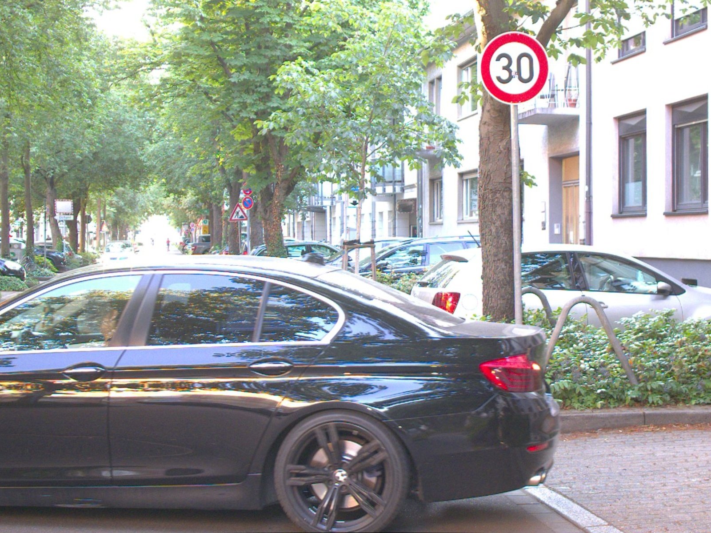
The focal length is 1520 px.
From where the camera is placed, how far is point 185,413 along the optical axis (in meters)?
7.73

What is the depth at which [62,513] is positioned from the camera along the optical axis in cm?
802

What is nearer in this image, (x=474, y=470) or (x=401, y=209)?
(x=474, y=470)

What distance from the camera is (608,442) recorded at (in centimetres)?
1154

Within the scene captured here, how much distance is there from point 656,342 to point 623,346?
920 mm

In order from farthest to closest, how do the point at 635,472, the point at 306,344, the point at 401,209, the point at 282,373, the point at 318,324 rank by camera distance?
the point at 401,209 → the point at 635,472 → the point at 306,344 → the point at 318,324 → the point at 282,373

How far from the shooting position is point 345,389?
7.59 metres

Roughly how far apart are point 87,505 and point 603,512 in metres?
2.94

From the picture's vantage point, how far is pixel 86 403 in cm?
776

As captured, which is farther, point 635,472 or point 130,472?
point 635,472

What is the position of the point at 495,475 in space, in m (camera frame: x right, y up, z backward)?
(0.70, -1.05, -7.65)

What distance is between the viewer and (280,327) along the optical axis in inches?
310

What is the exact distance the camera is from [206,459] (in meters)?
7.72

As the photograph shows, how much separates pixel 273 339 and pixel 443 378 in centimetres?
193

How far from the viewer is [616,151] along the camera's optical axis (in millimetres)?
30639

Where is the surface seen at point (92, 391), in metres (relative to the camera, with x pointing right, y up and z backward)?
(-1.35, -0.64, -7.79)

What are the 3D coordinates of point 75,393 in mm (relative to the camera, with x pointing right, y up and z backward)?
(-1427, -644, -7765)

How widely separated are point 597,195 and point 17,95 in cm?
1857

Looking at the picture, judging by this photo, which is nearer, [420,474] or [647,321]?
[420,474]

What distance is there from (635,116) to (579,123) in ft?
14.0

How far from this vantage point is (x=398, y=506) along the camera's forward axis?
7.56m

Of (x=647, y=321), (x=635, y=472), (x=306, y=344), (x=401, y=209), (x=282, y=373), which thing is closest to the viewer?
(x=282, y=373)

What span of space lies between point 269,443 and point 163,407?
577mm
